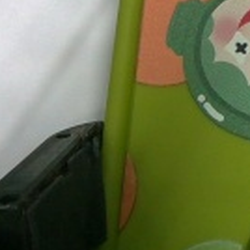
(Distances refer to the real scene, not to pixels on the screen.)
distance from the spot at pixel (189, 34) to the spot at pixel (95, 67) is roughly 3.9 cm
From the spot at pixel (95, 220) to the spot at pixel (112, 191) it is 0.7 cm.
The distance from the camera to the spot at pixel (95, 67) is 12.2 cm.
